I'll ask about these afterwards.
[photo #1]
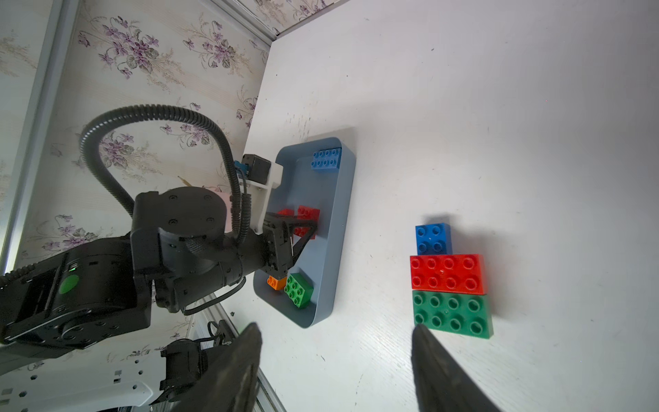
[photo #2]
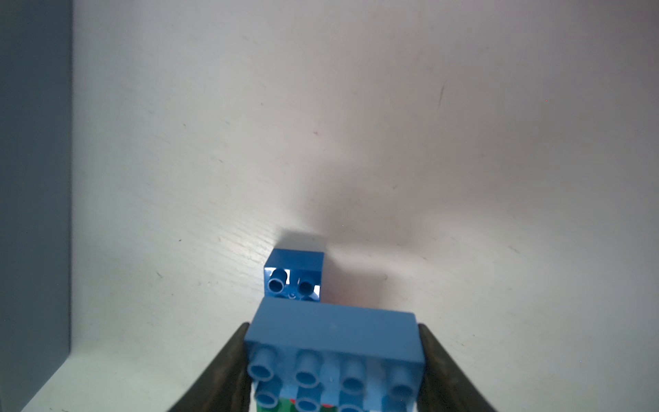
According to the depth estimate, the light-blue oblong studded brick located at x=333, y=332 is 82 mm from the camera.
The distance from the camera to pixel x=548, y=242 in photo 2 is 135 mm.
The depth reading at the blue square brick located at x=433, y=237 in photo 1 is 248 mm.
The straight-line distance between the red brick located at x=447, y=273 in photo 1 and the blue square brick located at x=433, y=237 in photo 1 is 41 mm.
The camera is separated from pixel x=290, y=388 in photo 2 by 82 mm.
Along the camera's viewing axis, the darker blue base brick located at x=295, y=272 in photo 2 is 121 mm out.
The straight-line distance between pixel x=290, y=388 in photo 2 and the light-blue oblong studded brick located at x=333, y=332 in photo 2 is 24 mm.
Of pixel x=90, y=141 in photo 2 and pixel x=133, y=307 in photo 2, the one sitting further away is pixel x=133, y=307 in photo 2.
